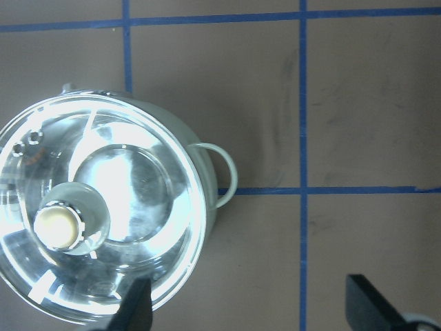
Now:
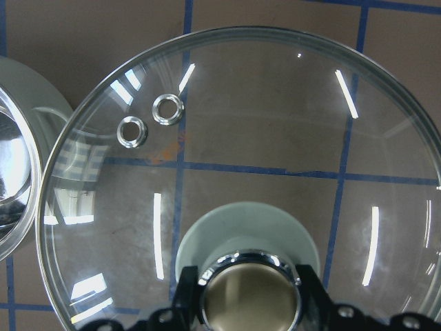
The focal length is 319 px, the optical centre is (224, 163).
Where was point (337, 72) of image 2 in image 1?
out of view
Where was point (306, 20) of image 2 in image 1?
[422, 34]
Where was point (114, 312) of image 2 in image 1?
out of view
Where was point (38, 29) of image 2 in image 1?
[162, 72]
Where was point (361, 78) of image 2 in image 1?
out of view
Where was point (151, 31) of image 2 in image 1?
[268, 62]
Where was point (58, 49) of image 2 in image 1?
[181, 88]
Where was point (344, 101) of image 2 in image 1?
out of view
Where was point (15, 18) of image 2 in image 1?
[140, 63]
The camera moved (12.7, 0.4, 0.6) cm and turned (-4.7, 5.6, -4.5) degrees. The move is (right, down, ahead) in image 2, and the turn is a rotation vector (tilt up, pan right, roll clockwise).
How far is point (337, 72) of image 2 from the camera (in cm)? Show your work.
Same point in image 1: out of view, so can't triangulate
Depth by eye: about 18.7 cm
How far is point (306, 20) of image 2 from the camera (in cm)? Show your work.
Same point in image 1: (422, 34)
Lens distortion: small
Without the rotation = (422, 34) rotated by (4.7, -5.6, 4.5) degrees = (397, 25)
Parallax in x = 397 - 306 = 91 px
Pixels from centre = 397 - 224 = 173 px
Depth = (focal length * move right - pixels from centre * move ahead) / parallax = (319 * 12.7 - 173 * 0.6) / 91 = (4051.3 - 103.8) / 91 = 3947.5 / 91 = 43.4 cm
